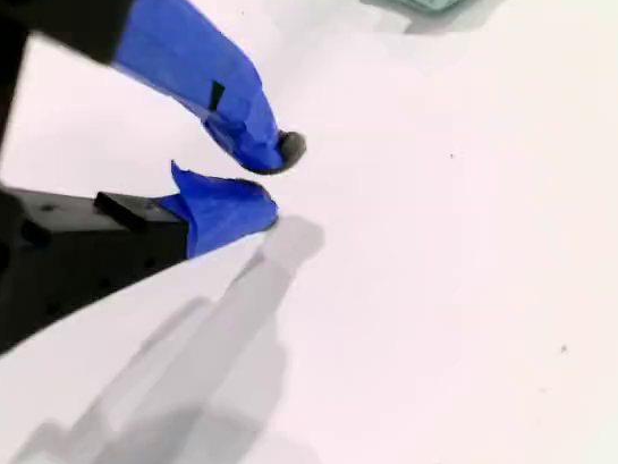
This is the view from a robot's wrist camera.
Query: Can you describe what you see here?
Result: A dark gripper with blue-covered fingertips is held over a mostly bare white surface, casting a grey shadow, with part of a pale green object at the top edge.
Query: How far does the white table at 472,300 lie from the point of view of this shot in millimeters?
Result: About 118 millimeters
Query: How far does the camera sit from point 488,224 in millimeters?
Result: About 127 millimeters
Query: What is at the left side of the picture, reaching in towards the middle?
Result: A gripper with blue-wrapped fingertips
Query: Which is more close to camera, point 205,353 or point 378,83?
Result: Point 205,353
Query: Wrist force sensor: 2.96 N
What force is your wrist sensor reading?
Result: My wrist force sensor reads 2.96 N.
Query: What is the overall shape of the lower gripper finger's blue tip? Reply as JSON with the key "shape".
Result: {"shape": "tapered"}
